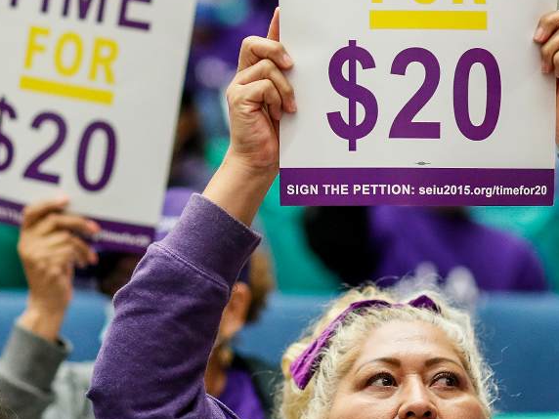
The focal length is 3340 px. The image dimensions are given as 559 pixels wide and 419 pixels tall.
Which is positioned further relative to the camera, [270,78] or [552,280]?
[552,280]

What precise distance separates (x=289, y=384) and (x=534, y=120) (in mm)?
901

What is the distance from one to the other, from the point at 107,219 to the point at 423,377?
148 cm

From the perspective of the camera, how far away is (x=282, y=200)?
165 inches

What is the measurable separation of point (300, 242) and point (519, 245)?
1030 mm

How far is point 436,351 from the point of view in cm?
456

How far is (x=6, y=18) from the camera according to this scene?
5.99m

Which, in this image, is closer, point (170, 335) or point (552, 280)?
point (170, 335)

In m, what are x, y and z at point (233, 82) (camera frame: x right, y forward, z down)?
(-0.06, 4.34, -0.17)

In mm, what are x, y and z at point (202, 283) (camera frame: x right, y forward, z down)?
(-93, 4067, 91)

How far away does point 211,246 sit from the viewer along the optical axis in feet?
13.4

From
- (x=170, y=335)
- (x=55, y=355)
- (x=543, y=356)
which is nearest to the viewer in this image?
(x=170, y=335)

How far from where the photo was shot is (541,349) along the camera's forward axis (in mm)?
7466

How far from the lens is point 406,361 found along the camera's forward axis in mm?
4524

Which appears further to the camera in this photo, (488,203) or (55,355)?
(55,355)

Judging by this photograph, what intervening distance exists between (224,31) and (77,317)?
20.4 feet

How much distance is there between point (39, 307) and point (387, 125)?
4.65 feet

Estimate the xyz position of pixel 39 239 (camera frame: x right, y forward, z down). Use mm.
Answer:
(-418, 5821, 53)

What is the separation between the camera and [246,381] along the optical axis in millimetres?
5966

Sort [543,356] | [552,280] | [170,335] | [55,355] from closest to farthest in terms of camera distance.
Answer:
[170,335], [55,355], [543,356], [552,280]

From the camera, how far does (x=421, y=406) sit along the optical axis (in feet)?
14.4

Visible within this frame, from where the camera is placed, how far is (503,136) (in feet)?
14.2

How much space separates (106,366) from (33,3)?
202 cm
